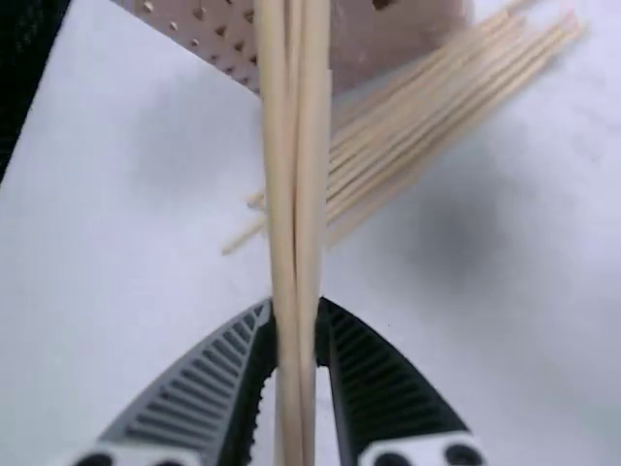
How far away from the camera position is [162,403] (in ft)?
0.298

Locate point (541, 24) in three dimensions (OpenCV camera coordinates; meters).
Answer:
(0.127, -0.107, 0.233)

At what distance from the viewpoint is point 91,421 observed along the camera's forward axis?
0.338m

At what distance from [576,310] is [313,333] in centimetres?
17.2

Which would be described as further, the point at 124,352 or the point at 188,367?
the point at 124,352

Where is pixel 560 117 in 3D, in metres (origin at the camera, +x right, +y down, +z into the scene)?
(0.135, -0.057, 0.231)

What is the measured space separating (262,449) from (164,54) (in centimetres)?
27.6

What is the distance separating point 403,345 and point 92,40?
12.44 inches

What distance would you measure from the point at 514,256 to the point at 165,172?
233 mm

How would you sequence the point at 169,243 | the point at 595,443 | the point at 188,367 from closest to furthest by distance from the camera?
the point at 188,367
the point at 595,443
the point at 169,243

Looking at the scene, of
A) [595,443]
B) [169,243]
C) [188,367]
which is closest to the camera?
[188,367]

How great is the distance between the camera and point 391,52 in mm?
243

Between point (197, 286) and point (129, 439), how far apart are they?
0.228 meters

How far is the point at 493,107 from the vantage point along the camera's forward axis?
24.1cm

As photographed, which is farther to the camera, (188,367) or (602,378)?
(602,378)

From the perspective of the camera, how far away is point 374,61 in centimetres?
24.9

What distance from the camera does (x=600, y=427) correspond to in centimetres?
22.3

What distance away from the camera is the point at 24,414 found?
0.365 meters

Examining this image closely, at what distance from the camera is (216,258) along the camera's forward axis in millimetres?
301

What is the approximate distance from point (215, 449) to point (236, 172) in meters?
0.231

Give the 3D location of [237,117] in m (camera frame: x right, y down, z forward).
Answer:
(-0.043, -0.074, 0.296)

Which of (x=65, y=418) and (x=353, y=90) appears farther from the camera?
(x=65, y=418)

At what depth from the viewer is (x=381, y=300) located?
26.2cm
